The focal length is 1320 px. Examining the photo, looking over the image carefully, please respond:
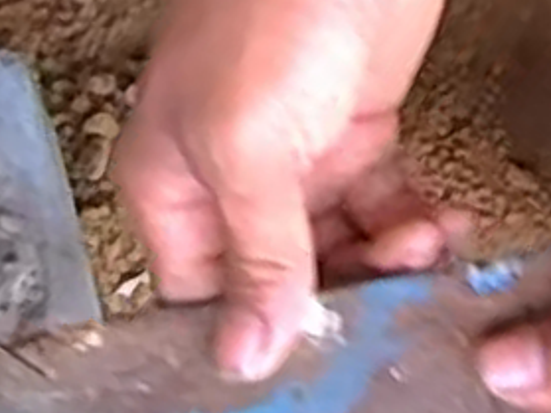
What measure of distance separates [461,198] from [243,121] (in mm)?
243

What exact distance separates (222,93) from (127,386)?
0.083m

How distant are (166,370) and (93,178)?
0.644 ft

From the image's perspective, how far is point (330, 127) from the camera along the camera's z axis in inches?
12.26

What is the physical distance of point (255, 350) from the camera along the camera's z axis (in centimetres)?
32.5

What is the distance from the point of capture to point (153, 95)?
32.2 cm

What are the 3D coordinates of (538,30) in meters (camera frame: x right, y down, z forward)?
(0.114, -0.076, 0.568)

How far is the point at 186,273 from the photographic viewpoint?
1.132 ft

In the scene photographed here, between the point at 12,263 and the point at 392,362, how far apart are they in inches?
5.98

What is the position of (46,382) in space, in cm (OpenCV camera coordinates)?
(-5.7, 4.4, 34.0)

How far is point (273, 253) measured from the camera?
0.323 m

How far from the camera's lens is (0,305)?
428mm

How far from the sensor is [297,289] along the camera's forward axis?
326 mm

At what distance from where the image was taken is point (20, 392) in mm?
339

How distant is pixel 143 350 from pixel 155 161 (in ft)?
0.158

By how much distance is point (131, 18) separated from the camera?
0.577 m

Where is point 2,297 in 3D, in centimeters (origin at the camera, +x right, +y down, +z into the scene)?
(-8.5, 2.9, 42.9)
